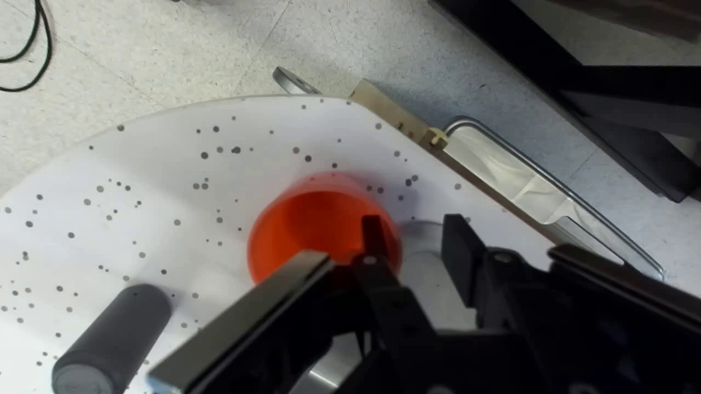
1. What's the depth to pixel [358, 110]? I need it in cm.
17.2 cm
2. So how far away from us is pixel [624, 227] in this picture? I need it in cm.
82.0 cm
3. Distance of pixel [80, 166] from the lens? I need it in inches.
7.0 in
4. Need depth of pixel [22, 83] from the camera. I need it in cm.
70.2 cm
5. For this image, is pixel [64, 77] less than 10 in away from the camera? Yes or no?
no
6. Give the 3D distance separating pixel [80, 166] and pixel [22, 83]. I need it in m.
0.717 m
